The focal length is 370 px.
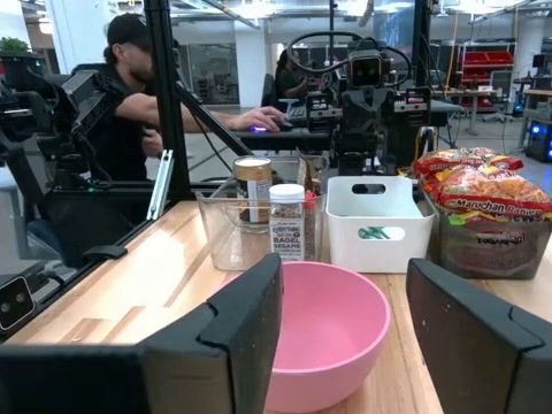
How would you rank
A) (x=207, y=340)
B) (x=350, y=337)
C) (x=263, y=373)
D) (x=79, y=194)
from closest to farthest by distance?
(x=207, y=340), (x=263, y=373), (x=350, y=337), (x=79, y=194)

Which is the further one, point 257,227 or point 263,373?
point 257,227

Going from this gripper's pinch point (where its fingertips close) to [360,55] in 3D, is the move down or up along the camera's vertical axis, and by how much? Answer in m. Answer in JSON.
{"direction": "up", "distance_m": 0.248}

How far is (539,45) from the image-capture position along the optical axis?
14.281 feet

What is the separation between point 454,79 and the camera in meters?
4.602

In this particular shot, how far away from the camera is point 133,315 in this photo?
43.2 cm

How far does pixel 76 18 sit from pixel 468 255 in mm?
4423

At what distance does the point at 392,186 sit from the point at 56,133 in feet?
2.240

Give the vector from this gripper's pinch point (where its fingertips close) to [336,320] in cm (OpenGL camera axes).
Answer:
(3.8, -9.1, -25.2)

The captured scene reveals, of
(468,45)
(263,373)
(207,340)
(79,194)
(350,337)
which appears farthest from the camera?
(468,45)

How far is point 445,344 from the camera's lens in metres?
0.078

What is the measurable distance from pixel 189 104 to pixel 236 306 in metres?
0.734

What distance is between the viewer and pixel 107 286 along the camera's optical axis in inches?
19.50

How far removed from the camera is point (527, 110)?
4394 millimetres

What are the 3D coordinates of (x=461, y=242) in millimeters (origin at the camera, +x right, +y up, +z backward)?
(228, -43, -439)

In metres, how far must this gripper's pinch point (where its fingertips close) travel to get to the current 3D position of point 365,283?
0.242

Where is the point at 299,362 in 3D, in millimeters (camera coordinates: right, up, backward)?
(22, -143, -340)

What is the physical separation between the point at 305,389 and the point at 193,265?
0.321m

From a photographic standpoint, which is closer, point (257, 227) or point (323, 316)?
point (323, 316)

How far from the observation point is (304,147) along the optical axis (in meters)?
1.250

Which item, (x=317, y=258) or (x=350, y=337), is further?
(x=317, y=258)

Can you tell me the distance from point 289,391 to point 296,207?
0.818 feet

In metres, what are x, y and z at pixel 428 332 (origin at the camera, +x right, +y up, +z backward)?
(0.037, -0.030, -0.087)

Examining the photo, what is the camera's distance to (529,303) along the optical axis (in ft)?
1.315

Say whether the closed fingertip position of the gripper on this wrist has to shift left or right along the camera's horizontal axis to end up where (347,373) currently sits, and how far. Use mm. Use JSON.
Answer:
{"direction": "right", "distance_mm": 27}

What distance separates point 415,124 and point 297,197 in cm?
23.8

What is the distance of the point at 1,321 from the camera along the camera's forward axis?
0.399 meters
